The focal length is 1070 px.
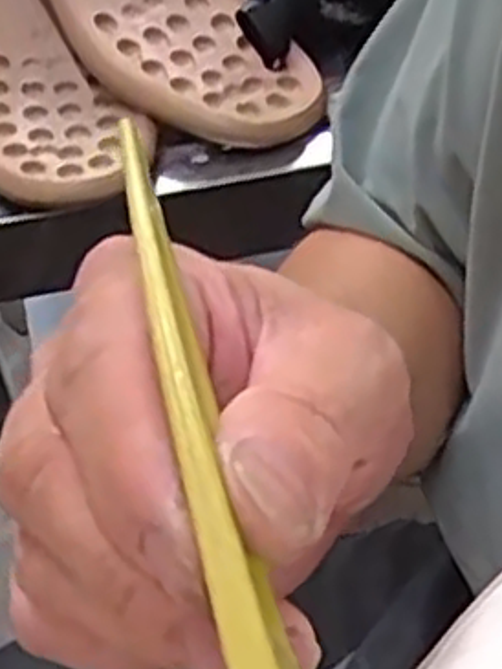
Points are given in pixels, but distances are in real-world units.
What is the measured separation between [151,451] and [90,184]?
35.4cm

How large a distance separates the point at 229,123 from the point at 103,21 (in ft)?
0.261

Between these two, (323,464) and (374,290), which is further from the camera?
(374,290)

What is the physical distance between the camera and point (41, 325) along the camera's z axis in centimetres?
55.5

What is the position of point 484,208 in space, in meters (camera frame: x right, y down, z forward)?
(0.074, -0.039, 0.350)

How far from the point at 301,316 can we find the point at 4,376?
0.384 metres

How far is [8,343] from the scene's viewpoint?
557 millimetres

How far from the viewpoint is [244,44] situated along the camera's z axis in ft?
1.823

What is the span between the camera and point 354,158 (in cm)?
41.5

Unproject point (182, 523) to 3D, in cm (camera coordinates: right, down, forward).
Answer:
(-1.0, 2.6, 14.7)

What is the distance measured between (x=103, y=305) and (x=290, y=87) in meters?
0.384

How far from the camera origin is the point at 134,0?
1.805ft

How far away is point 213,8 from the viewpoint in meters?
0.564

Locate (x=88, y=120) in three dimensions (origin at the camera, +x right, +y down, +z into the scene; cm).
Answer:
(-7.8, -10.0, 53.1)

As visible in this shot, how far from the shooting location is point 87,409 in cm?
16.4

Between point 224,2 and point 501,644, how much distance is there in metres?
0.452

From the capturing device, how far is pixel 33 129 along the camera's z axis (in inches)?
20.60

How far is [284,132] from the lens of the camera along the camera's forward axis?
20.80 inches

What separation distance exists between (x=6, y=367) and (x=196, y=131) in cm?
15.5
